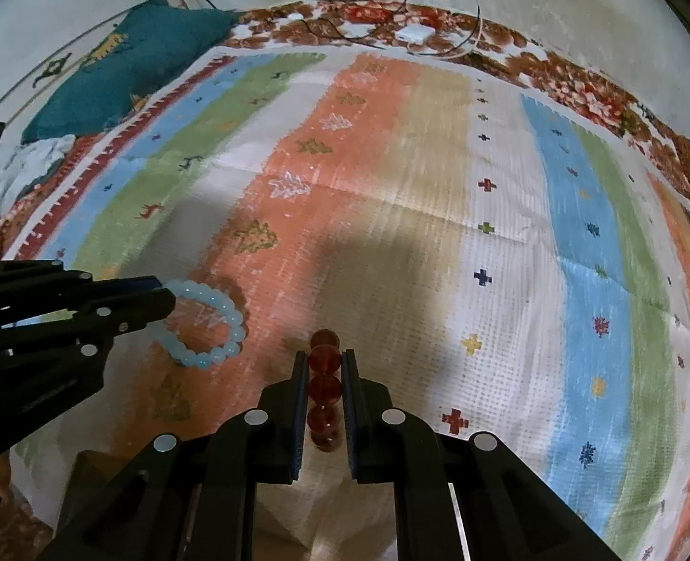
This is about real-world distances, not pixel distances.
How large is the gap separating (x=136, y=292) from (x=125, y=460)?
0.146m

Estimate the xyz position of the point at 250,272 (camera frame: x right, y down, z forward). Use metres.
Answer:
(-0.075, -0.007, 0.229)

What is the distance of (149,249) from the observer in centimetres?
24.2

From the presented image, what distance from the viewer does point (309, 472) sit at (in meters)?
0.157

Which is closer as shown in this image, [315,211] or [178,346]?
[178,346]

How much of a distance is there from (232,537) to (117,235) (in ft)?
1.086

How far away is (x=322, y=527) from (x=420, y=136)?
1.288ft

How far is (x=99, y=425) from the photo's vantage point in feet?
0.514

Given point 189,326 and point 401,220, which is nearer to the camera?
point 189,326

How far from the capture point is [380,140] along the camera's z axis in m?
0.317

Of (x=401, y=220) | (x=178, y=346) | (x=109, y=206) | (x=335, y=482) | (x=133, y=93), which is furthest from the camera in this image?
(x=133, y=93)

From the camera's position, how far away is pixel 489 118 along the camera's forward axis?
35.6 cm

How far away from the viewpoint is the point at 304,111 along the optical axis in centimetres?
35.3

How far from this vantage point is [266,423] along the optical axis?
0.073 metres

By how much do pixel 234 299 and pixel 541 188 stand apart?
1.145 feet

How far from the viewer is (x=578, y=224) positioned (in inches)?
10.06

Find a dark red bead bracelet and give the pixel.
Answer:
[325,389]

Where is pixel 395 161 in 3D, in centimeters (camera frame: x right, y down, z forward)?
(5.5, -12.7, 29.6)
